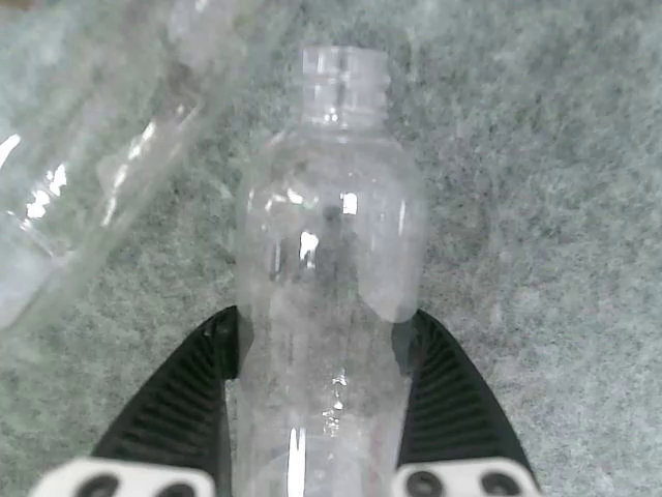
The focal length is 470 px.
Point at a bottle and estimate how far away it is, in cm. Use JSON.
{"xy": [332, 209], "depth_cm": 11.3}
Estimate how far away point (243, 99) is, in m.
0.114
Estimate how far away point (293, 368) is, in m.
0.126
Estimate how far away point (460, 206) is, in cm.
12.7
